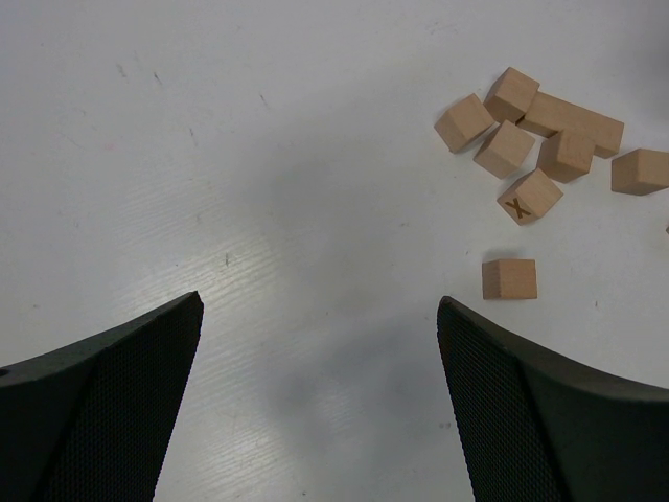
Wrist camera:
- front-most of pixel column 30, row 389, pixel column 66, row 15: pixel column 30, row 389
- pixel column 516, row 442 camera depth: 8.2 cm
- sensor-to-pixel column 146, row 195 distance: 31.4 cm
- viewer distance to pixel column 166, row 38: 33.2 cm
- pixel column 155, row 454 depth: 11.3 cm
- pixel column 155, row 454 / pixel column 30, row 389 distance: 5.6 cm
